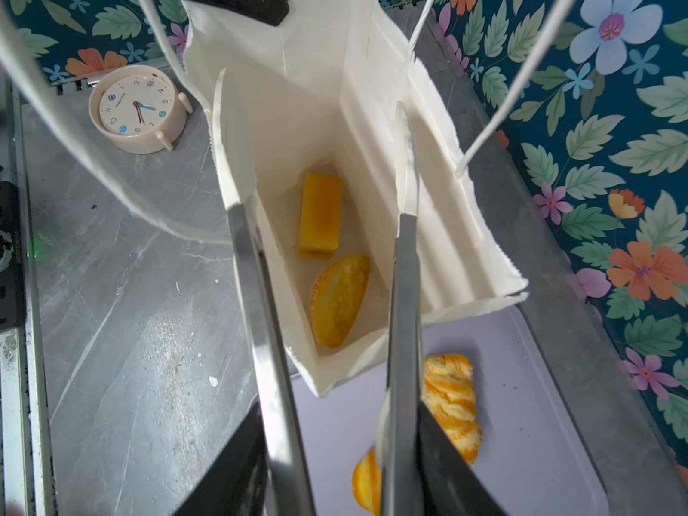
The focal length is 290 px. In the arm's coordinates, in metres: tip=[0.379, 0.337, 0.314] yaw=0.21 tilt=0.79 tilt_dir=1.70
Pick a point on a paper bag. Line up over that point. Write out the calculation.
Paper bag: at (324, 72)
Going straight down, the gripper lands at: (315, 368)
Offset right in the image ≈ 0.000 m
Offset up in the image ≈ 0.233 m
Image right, in the arm's axes = (cos(yaw), sin(yaw)) = (cos(0.21), sin(0.21)) = (0.978, 0.208)
Image up, in the arm's axes = (-sin(yaw), cos(yaw)) = (-0.208, 0.978)
Move = offset right × image right + offset up × image up = 0.000 × (0.978, 0.208) + 0.233 × (-0.208, 0.978) = (-0.048, 0.228) m
Target = tip + move = (0.379, 0.337) + (-0.048, 0.228) = (0.331, 0.565) m
Length of the move = √((-0.048)² + 0.228²) = 0.233 m
Lined up already (within 0.02 m)? 0.233 ≥ 0.02, so no
